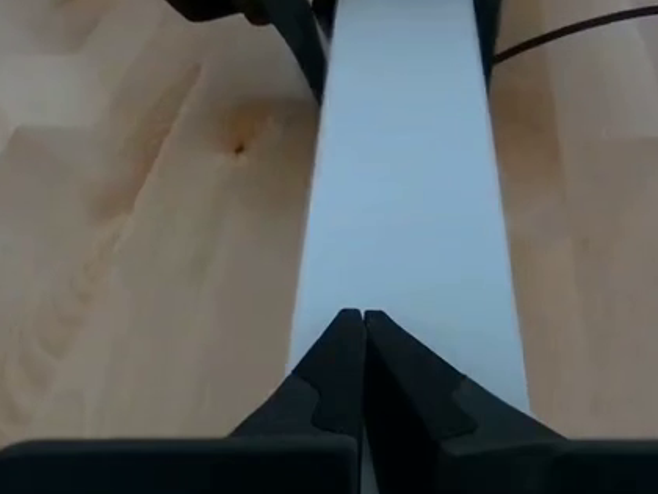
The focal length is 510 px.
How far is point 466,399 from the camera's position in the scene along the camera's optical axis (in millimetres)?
68

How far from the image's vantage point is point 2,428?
167mm

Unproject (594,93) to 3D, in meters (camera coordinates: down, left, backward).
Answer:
(-0.067, -0.116, -0.224)

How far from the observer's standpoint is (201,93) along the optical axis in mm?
262

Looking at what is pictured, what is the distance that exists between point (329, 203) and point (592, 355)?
97mm

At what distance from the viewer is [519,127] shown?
0.218 metres

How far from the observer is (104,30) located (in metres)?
0.314

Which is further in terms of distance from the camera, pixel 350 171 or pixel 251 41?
pixel 251 41

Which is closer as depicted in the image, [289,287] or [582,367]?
[582,367]

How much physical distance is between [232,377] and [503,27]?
0.715 ft

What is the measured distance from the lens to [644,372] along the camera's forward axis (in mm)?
153

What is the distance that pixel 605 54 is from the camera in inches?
9.39

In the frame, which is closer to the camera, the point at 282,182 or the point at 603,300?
the point at 603,300

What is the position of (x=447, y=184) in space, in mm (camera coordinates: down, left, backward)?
(-16, -29, -128)

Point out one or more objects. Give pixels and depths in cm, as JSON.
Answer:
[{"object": "white lid", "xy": [412, 167], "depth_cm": 13.2}]

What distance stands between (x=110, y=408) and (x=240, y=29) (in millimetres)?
221

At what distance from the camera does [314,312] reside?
11.0 cm
